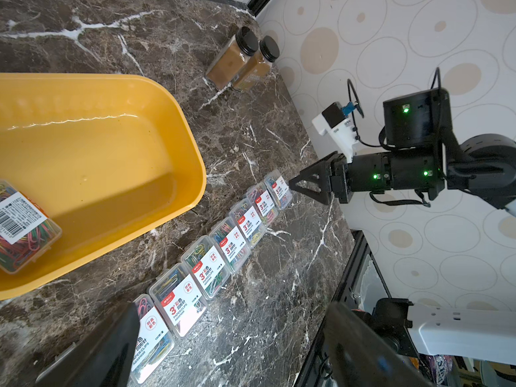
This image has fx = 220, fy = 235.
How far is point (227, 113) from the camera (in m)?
0.452
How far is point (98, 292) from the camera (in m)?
0.244
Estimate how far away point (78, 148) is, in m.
0.262
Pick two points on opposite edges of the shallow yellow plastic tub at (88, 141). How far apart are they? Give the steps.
Real size ≈ 17.3 cm
Edge pixels: (60, 74), (60, 275)
Apparent size = 275 - 74 = 201 px
